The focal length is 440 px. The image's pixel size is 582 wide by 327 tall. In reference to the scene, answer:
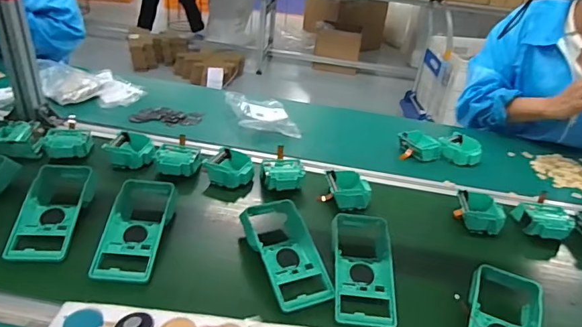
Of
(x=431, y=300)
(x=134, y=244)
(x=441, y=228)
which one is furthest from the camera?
(x=441, y=228)

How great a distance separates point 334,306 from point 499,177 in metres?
0.570

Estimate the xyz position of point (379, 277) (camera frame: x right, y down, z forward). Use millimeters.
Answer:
(127, 162, 627)

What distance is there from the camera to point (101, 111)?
3.411 feet

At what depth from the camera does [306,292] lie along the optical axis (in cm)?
60.8

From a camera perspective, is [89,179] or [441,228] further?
[441,228]

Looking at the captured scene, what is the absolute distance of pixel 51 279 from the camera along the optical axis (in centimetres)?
61.7

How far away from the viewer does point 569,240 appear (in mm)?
804

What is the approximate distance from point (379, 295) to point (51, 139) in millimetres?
672

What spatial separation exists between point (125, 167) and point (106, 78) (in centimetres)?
41.9

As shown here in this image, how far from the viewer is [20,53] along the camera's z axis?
89.1 cm

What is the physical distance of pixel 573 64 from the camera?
104.7 cm

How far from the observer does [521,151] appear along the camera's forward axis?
1.078 metres

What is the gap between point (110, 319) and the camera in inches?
16.47

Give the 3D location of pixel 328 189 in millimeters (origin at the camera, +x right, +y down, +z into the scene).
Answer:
(68, 47, 805)

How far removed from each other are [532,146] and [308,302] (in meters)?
0.837

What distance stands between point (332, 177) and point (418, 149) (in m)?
0.265

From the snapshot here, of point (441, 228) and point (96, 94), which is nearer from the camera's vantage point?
point (441, 228)

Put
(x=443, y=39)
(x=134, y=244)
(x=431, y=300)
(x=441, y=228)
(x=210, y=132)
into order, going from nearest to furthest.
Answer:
(x=431, y=300)
(x=134, y=244)
(x=441, y=228)
(x=210, y=132)
(x=443, y=39)

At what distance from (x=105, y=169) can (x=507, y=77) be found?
997mm

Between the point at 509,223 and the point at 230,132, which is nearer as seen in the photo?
the point at 509,223

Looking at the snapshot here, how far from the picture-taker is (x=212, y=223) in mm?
739

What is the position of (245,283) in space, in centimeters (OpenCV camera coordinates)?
(-6.8, 17.8, 65.3)
